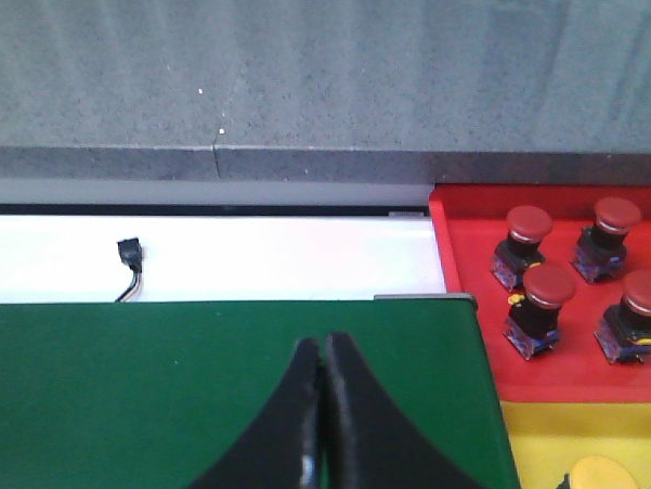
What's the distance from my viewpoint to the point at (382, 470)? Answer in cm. 6.7cm.
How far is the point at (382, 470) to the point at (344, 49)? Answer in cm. 66.1cm.
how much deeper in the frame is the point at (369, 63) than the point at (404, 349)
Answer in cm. 26.1cm.
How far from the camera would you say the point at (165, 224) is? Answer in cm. 58.9cm.
